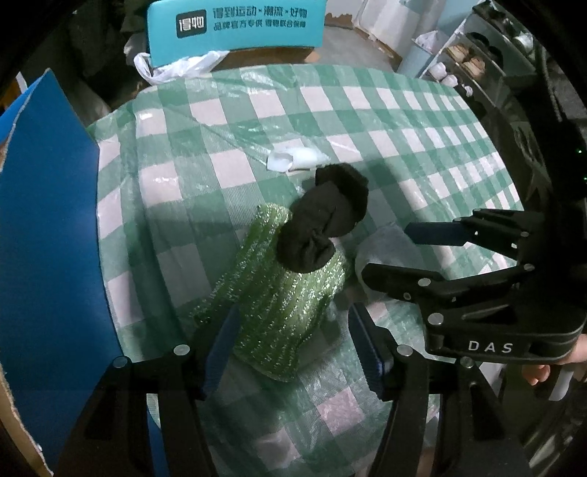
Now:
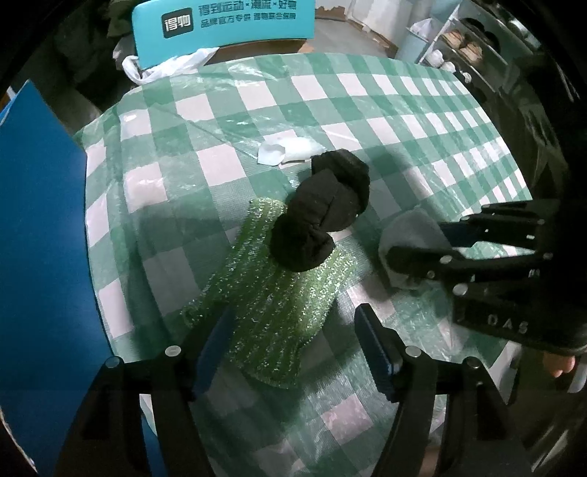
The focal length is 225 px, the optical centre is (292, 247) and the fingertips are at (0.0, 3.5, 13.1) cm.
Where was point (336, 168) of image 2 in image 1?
[338, 181]
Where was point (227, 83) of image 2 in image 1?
[240, 90]
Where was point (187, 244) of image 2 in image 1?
[200, 241]
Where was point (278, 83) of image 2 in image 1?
[288, 93]
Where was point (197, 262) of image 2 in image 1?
[208, 258]
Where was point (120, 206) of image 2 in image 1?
[134, 201]
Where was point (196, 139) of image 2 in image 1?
[210, 142]
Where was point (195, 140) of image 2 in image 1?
[208, 143]
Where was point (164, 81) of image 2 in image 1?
[179, 83]
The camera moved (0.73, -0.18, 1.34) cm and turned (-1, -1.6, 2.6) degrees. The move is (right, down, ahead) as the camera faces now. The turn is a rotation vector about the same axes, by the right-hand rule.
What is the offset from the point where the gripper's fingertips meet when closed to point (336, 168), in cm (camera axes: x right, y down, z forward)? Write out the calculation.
In image 1: (338, 181)
Lens distortion: small
Corrected for the turn = (338, 181) rotated by (1, 1.6, -2.6) degrees = (342, 174)
Shift in x = 342 − 336 = 6 px, too small to triangulate
Depth by eye ≈ 13.1 cm
Right of the camera ≈ 2.7 cm
Down from the camera ≈ -4.9 cm
Offset = (right, down, depth) − fingertips = (2.7, -4.9, 13.1) − (0.0, 3.5, 13.1) = (2.7, -8.4, 0.0) cm
Is that point where the fingertips would close? no
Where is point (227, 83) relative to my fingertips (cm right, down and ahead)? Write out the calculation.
In image 1: (240, 90)
Lens distortion: too large to triangulate
Depth by eye ≈ 16.5 cm
Right of the camera ≈ -6.1 cm
Down from the camera ≈ -15.5 cm
Offset = (right, down, depth) − fingertips = (-6.1, -15.5, 16.5) − (0.0, 3.5, 13.1) = (-6.1, -19.0, 3.4) cm
Is that point where the fingertips would close? no
